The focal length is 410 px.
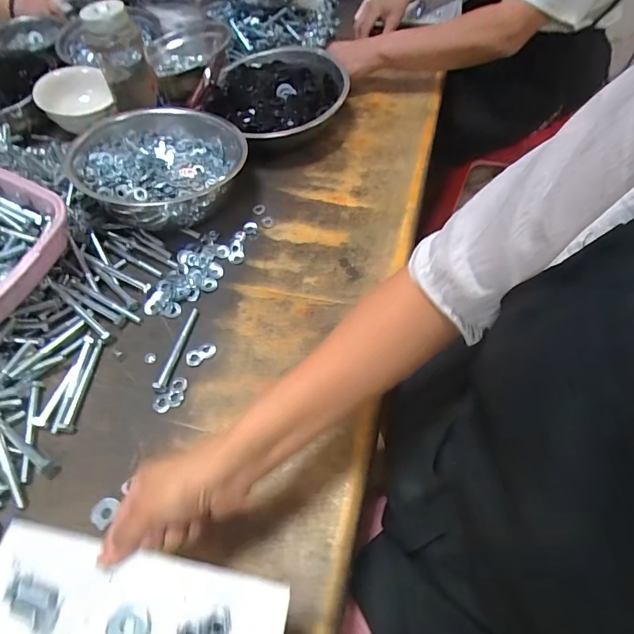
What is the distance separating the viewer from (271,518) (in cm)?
40.4

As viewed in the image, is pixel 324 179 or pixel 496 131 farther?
pixel 496 131

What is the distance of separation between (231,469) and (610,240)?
0.922 feet

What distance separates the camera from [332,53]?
73.9 centimetres

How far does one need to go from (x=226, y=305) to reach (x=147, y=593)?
33.1cm

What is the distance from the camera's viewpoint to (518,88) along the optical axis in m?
0.965

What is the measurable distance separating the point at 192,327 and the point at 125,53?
461 millimetres

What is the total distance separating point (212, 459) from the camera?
0.308 meters

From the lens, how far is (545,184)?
254 millimetres

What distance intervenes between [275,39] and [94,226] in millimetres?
588

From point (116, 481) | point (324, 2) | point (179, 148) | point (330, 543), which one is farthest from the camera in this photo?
point (324, 2)

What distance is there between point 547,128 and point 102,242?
1.083 m

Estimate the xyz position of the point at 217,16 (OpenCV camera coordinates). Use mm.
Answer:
(-218, -656, 897)

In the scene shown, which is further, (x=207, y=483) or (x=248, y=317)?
(x=248, y=317)

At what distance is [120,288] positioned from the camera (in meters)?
0.560

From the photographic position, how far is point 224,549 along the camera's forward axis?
383 mm

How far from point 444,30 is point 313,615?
0.868 meters

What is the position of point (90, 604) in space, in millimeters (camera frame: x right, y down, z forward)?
(-162, 206, 294)

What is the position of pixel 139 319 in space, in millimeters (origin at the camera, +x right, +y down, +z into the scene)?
(-234, 3, 540)

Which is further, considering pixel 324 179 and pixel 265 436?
pixel 324 179

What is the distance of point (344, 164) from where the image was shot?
0.692 metres

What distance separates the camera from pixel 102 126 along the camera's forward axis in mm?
635

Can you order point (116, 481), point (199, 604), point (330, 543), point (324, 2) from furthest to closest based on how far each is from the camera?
point (324, 2)
point (116, 481)
point (330, 543)
point (199, 604)
